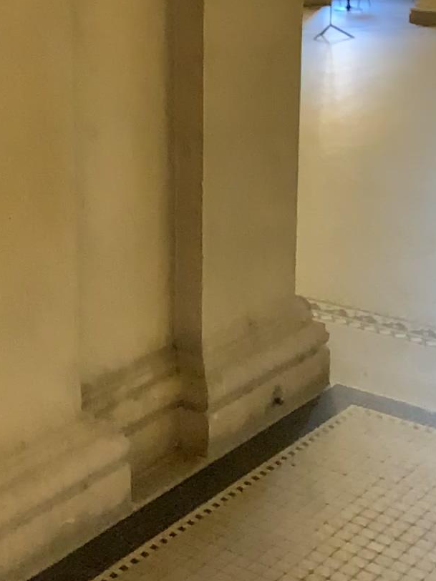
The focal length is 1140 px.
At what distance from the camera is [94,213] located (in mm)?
3045

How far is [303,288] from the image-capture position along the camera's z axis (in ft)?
16.1

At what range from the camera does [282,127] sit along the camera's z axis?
11.9 ft

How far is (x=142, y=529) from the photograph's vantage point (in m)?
3.03

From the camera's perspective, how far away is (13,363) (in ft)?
9.18

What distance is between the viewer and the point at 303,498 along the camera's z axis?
10.6 ft

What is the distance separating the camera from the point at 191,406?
344 centimetres

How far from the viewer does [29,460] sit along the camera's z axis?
2.85 meters

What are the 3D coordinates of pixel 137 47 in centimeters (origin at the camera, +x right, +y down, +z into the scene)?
(-22, -67, 309)

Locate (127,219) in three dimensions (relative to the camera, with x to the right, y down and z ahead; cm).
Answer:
(-26, -20, 319)

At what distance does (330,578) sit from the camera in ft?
9.34
